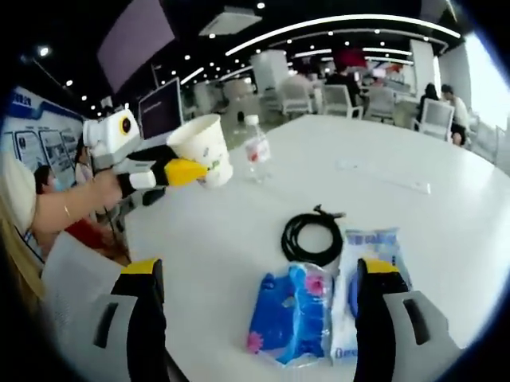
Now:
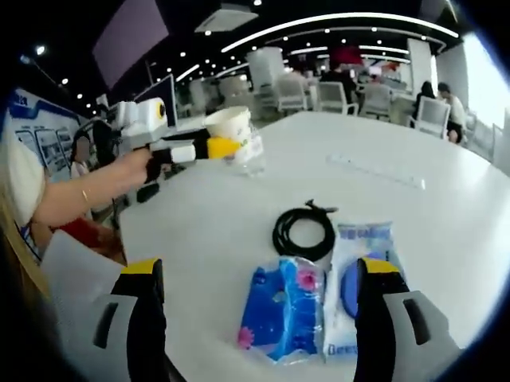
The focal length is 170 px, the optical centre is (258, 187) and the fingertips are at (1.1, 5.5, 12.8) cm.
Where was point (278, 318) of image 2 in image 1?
[287, 323]
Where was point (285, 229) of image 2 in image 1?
[294, 234]
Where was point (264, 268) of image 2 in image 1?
[273, 274]
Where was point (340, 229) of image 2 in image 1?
[348, 235]
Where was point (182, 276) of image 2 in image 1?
[188, 281]
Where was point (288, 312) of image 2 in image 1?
[297, 317]
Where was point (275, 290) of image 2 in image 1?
[284, 295]
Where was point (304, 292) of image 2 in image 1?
[312, 297]
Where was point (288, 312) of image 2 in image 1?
[298, 317]
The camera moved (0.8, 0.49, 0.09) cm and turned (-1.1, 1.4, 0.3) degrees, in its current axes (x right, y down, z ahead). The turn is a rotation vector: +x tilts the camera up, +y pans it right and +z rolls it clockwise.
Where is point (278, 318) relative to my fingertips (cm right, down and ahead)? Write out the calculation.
Match in image 1: (287, 323)
Lens distortion: too large to triangulate
Depth by eye ~ 14.6 cm
Right of the camera ~ 2.2 cm
Down from the camera ~ 14.6 cm
Offset = (right, down, depth) - fingertips = (2.2, 14.6, 14.6) - (1.1, 5.5, 12.8) = (1.1, 9.1, 1.8) cm
Would closing now pinch that exact spot? no
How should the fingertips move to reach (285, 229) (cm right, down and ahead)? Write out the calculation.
Match in image 1: (294, 234)
Lens distortion: small
With the camera's turn undone = (294, 234) rotated by (1.1, -1.4, -0.3) degrees = (290, 230)
Disparity in x = 290 - 285 = 5 px, too small to triangulate
Depth by eye ~ 27.6 cm
Right of the camera ~ 4.6 cm
Down from the camera ~ 7.0 cm
Offset = (right, down, depth) - fingertips = (4.6, 7.0, 27.6) - (1.1, 5.5, 12.8) = (3.5, 1.5, 14.8) cm
Would closing now pinch that exact spot? no
